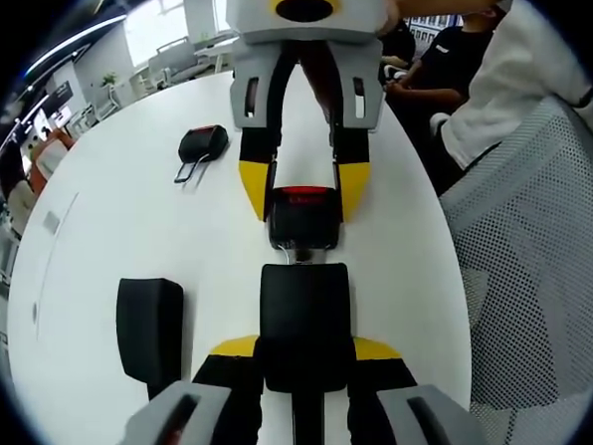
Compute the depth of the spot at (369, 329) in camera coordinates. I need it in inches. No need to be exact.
5 inches
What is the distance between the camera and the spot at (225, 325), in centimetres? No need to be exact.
12 centimetres
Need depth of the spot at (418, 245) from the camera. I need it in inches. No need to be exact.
6 inches
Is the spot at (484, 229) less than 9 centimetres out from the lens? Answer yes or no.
no
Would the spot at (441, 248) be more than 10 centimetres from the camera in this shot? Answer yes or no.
yes
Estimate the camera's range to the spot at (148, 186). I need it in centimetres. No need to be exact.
20 centimetres
